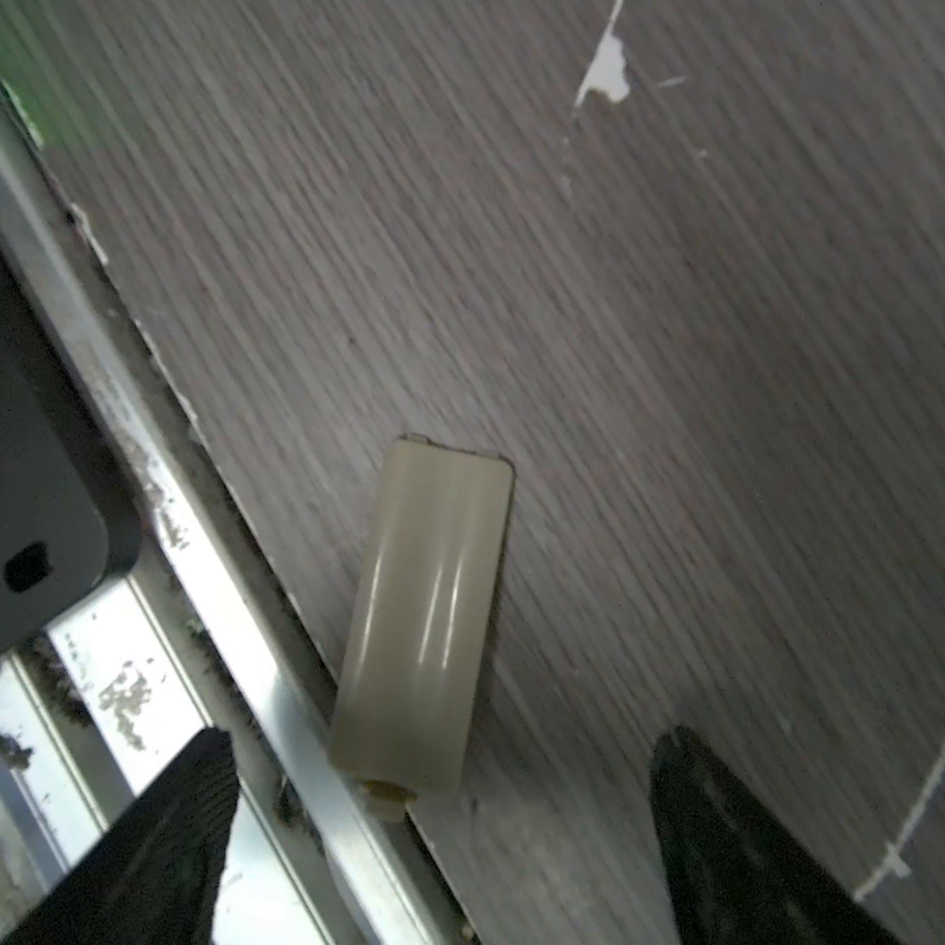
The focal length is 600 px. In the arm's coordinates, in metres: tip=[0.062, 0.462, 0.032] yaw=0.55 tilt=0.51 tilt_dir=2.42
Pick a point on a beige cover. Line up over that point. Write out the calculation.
Beige cover: pixel (425, 605)
Going straight down, the gripper lands at: (452, 715)
Error right in the image ≈ -0.005 m
Error up in the image ≈ 0.017 m
Image right, in the arm's axes = (cos(yaw), sin(yaw)) = (cos(0.55), sin(0.55)) = (0.853, 0.523)
Image up, in the arm's axes = (-sin(yaw), cos(yaw)) = (-0.523, 0.853)
Move = error right * image right + error up * image up = -0.005 * (0.853, 0.523) + 0.017 * (-0.523, 0.853) = (-0.013, 0.012) m
Goal = tip + move = (0.062, 0.462) + (-0.013, 0.012) = (0.049, 0.474) m
Length of the move = sqrt((-0.013)^2 + 0.012^2) = 0.018 m
Lined up before the move (within 0.02 m)? 0.018 < 0.02, so yes
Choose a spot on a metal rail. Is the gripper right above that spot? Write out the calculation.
Metal rail: pixel (146, 522)
Going straight down, the gripper lands at: (452, 715)
Error right in the image ≈ -0.060 m
Error up in the image ≈ 0.031 m
Image right, in the arm's axes = (cos(yaw), sin(yaw)) = (cos(0.55), sin(0.55)) = (0.853, 0.523)
Image up, in the arm's axes = (-sin(yaw), cos(yaw)) = (-0.523, 0.853)
Move = error right * image right + error up * image up = -0.060 * (0.853, 0.523) + 0.031 * (-0.523, 0.853) = (-0.067, -0.005) m
Goal = tip + move = (0.062, 0.462) + (-0.067, -0.005) = (-0.005, 0.457) m
Length of the move = sqrt((-0.067)^2 + (-0.005)^2) = 0.067 m
Lined up (within 0.02 m)? 0.067 >= 0.02, so no
